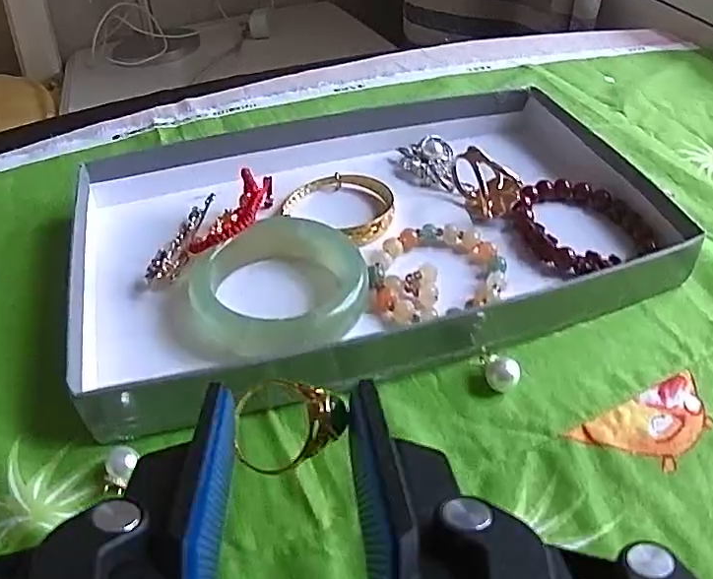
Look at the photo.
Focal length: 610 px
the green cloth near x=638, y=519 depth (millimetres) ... 195
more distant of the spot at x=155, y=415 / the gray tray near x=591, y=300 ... gray tray near x=591, y=300
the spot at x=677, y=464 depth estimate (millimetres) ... 211
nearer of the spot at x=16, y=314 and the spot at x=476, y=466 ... spot at x=476, y=466
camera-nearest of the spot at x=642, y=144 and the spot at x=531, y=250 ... spot at x=531, y=250
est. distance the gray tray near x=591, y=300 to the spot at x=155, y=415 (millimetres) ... 189
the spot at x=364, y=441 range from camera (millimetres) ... 103
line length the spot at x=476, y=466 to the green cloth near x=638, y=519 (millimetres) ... 66
